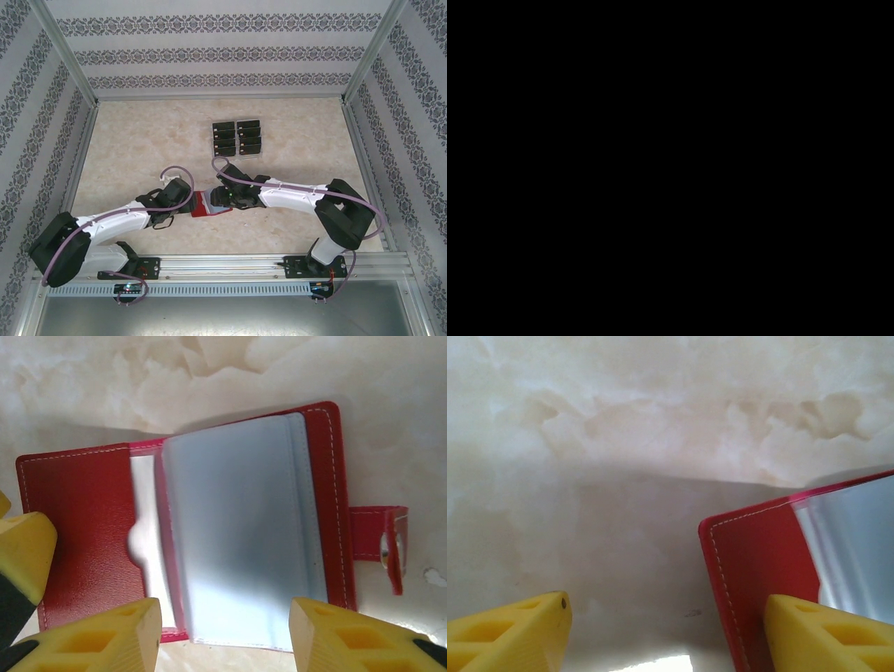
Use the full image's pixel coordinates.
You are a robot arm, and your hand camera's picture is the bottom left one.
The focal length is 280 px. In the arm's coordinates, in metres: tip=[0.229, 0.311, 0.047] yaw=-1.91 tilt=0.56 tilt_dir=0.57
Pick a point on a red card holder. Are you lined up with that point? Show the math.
Red card holder: at (84, 525)
Spot straight below the gripper: (250, 584)
Gap right in the picture ≈ -0.086 m
Gap up in the picture ≈ 0.021 m
Picture right, in the arm's axes = (cos(yaw), sin(yaw)) = (cos(-1.91), sin(-1.91)) = (-0.333, -0.943)
Picture up, in the arm's axes = (-sin(yaw), cos(yaw)) = (0.943, -0.333)
Move = gap right × picture right + gap up × picture up = -0.086 × (-0.333, -0.943) + 0.021 × (0.943, -0.333) = (0.048, 0.074) m
New position = tip + move = (0.229, 0.311) + (0.048, 0.074) = (0.277, 0.385) m
Distance to move = √(0.048² + 0.074²) = 0.088 m
Lined up (within 0.02 m)? 0.088 ≥ 0.02, so no
